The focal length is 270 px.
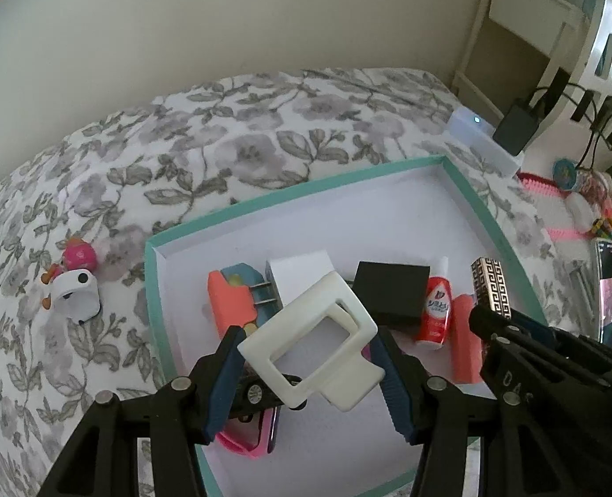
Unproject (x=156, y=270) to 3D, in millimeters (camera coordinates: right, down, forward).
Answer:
(-119, 16, 193)

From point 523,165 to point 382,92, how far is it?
23.4 centimetres

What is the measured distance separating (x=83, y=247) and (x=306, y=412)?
0.240 m

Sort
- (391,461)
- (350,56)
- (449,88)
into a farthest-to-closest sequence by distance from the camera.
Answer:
(449,88)
(350,56)
(391,461)

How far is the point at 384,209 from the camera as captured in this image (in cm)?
23.7

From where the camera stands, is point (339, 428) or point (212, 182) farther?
point (212, 182)

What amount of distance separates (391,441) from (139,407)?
168mm

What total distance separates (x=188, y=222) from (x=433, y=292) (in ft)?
0.635

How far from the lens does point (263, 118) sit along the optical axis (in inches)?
11.86

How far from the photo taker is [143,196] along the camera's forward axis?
0.246m

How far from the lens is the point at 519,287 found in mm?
188

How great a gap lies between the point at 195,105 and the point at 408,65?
0.403 meters

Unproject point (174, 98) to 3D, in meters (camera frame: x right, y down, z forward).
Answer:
(-0.202, -0.235, 0.337)

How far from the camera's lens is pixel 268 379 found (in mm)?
89

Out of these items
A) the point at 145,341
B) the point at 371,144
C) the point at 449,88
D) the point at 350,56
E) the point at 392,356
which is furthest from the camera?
the point at 449,88

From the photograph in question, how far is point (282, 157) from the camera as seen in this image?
26.9cm

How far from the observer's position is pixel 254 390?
0.117 m

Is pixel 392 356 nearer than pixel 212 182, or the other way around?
pixel 392 356

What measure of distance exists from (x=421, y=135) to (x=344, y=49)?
0.240m

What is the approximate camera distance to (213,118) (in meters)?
0.304

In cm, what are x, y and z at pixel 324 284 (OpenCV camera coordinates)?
(0.7, 1.4, 10.6)

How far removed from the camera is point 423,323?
173 mm

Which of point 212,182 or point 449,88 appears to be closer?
point 212,182
